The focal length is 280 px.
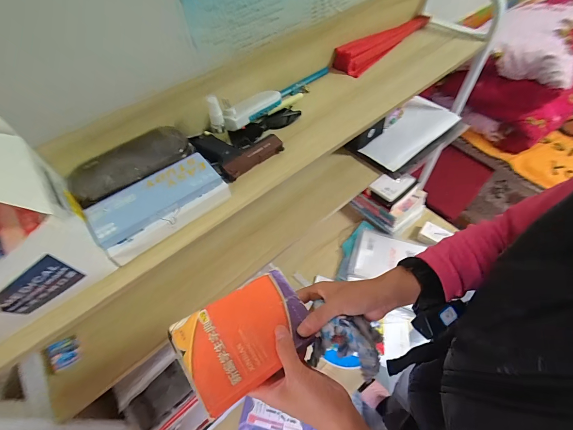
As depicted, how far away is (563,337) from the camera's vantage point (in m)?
0.193

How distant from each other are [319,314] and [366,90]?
17.67 inches

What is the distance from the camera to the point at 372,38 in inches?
24.89

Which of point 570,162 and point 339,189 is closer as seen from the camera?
point 339,189

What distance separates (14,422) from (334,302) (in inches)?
18.52

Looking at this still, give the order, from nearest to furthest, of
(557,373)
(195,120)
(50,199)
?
(557,373), (50,199), (195,120)

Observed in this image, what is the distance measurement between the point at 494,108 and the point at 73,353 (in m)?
1.516

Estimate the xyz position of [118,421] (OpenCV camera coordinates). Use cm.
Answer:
(-36.3, 44.5, 60.9)

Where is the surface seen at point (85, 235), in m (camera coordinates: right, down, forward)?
(-0.238, 0.024, 0.335)

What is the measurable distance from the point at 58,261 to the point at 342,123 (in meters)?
0.460

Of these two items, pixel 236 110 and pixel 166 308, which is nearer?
pixel 236 110

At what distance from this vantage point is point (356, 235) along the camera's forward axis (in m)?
1.072

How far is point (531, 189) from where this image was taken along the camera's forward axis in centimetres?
123.1

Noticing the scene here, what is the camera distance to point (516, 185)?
1242mm

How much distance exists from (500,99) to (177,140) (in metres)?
1.231

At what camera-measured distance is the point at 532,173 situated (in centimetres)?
122.4

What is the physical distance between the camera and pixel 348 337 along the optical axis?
0.342 m

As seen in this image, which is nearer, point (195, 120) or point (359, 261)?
point (195, 120)

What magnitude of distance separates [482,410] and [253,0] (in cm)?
78.9

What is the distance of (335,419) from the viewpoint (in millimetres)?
279

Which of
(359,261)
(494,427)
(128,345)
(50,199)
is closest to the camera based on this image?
(494,427)

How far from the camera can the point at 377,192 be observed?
1.054 m

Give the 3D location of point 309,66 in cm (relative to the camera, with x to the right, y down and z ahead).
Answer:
(5.2, -34.1, 64.7)
